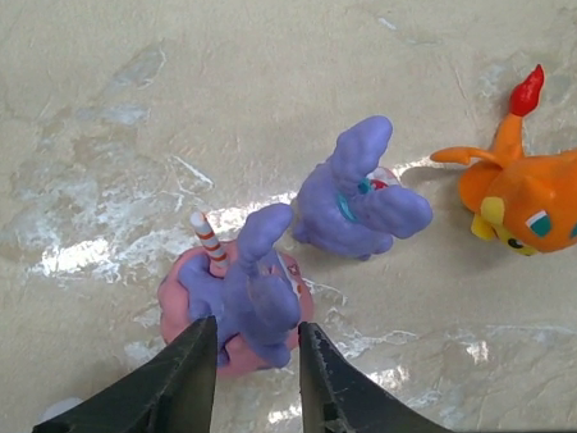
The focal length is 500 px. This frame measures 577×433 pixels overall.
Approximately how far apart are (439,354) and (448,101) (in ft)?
0.389

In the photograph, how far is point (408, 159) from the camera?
0.774 ft

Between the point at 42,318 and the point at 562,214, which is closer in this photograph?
the point at 562,214

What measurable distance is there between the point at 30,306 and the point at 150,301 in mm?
52

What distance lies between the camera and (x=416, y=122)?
9.39 inches

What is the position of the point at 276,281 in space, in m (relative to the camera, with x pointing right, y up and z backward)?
(-0.003, -0.018, -0.140)

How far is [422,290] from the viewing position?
9.04 inches

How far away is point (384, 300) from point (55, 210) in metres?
0.153

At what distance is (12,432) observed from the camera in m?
0.206

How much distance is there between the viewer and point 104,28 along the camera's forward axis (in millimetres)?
231

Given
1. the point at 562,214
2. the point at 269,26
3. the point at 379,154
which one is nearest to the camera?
the point at 379,154

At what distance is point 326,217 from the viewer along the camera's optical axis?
0.563ft

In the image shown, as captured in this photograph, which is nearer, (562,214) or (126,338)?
(562,214)

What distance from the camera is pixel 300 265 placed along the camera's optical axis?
0.226m

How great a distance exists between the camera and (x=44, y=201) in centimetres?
21.9

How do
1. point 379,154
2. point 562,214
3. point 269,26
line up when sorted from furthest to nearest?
1. point 269,26
2. point 562,214
3. point 379,154

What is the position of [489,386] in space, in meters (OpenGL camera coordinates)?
(0.094, -0.079, -0.227)

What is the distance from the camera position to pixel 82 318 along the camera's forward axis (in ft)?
0.704

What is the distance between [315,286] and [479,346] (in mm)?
82

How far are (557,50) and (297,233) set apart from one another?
15.8 cm

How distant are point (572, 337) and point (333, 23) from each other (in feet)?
0.613

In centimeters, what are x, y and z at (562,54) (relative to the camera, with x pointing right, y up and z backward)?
(13.4, 7.9, -24.9)

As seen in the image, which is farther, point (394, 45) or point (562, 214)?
point (394, 45)
